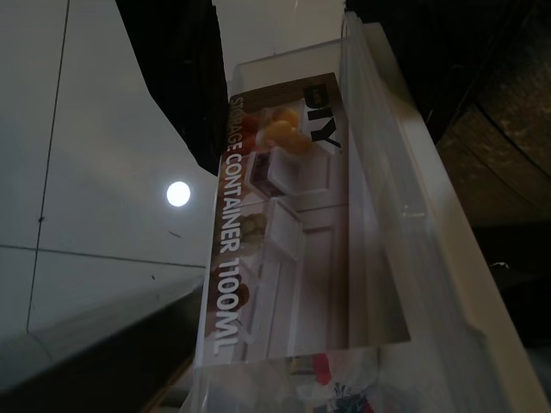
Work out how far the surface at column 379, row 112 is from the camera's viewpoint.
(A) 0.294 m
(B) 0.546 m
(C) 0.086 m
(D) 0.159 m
C
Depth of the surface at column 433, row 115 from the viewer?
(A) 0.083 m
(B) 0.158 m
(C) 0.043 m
A
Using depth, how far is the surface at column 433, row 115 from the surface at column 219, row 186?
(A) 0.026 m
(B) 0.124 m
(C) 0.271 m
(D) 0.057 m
D
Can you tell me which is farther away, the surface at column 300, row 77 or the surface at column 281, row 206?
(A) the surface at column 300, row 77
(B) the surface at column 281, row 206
A
